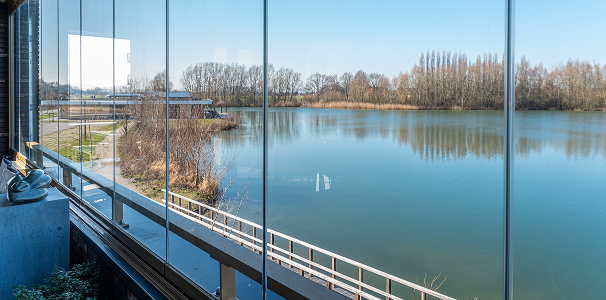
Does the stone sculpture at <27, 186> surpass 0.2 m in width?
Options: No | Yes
Yes
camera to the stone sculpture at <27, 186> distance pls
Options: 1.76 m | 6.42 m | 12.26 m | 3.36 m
3.36 m
